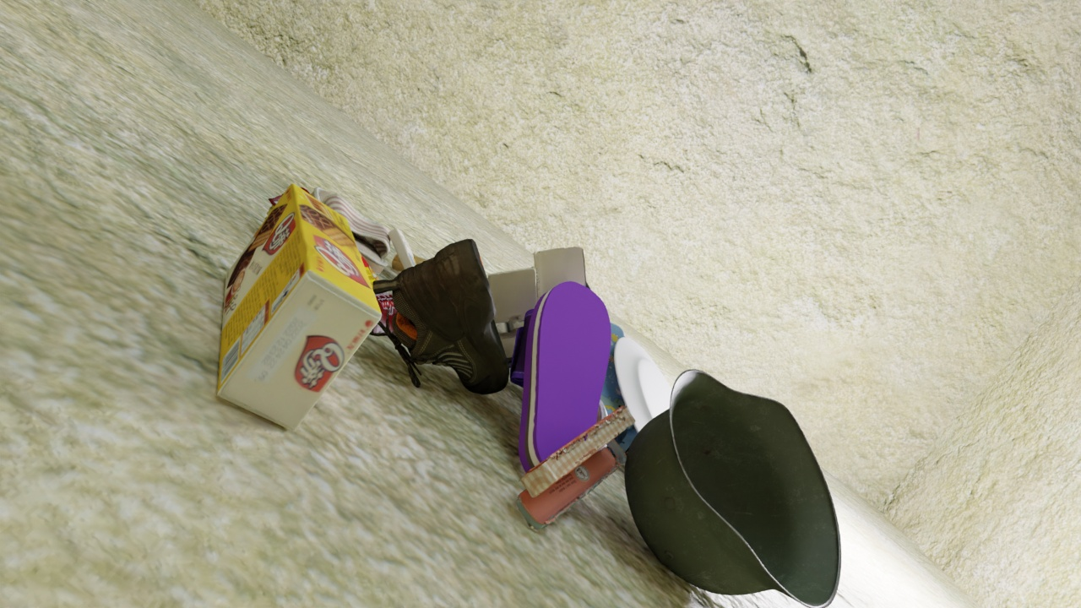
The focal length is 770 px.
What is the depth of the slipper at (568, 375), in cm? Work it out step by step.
Edges: (565, 282), (530, 469)
Physical size parallel to the image plane ≈ 21.4 cm
Size in the image = sqrt((565 - 530)^2 + (469 - 282)^2) = 190 px
Distance = focal length * physical size / size in the image = 770 * 21.4 / 190 = 86.7 cm
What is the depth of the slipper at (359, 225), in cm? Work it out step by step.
Edges: (318, 187), (384, 270)
Physical size parallel to the image plane ≈ 15.6 cm
Size in the image = sqrt((384 - 318)^2 + (270 - 187)^2) = 106 px
Distance = focal length * physical size / size in the image = 770 * 15.6 / 106 = 113.3 cm
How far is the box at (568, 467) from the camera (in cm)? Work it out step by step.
Edges: (520, 512), (633, 420)
Physical size parallel to the image plane ≈ 13.9 cm
Size in the image = sqrt((633 - 520)^2 + (512 - 420)^2) = 146 px
Distance = focal length * physical size / size in the image = 770 * 13.9 / 146 = 73.3 cm
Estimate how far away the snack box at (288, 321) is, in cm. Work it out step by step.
Edges: (343, 217), (227, 402)
Physical size parallel to the image plane ≈ 17.3 cm
Size in the image = sqrt((343 - 227)^2 + (402 - 217)^2) = 218 px
Distance = focal length * physical size / size in the image = 770 * 17.3 / 218 = 61.1 cm
